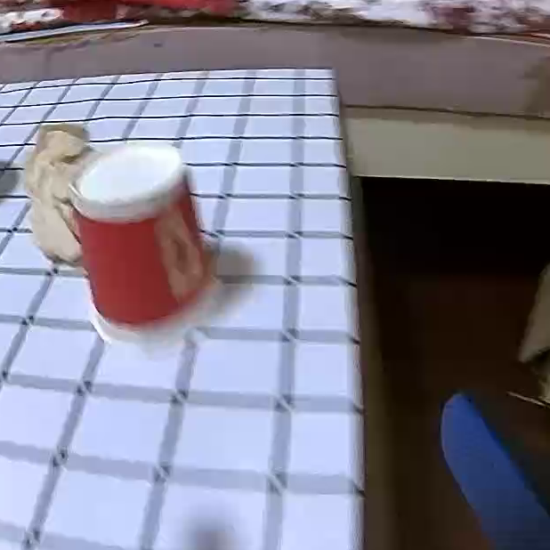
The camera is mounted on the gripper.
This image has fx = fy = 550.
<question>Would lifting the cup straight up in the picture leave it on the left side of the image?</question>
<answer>yes</answer>
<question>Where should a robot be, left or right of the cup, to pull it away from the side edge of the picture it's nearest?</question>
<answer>right</answer>
